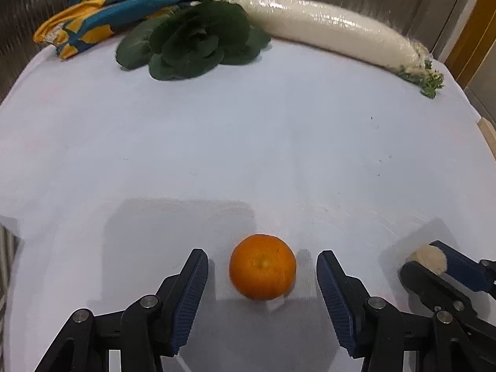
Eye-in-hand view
**Question:** Not the pixel distance, the real one: how far is the orange at (262, 273) from the chunk at (431, 259)? A rough figure will do.
**Answer:** Straight line: 4 inches.

**Question:** What's the camera depth reading for the long wrapped white radish at (332, 29)? A rough figure will do.
**Answer:** About 10 inches from the camera.

**Question:** I want the one farther from the camera, the orange at (262, 273) or the chunk at (431, 259).
**Answer:** It would be the chunk.

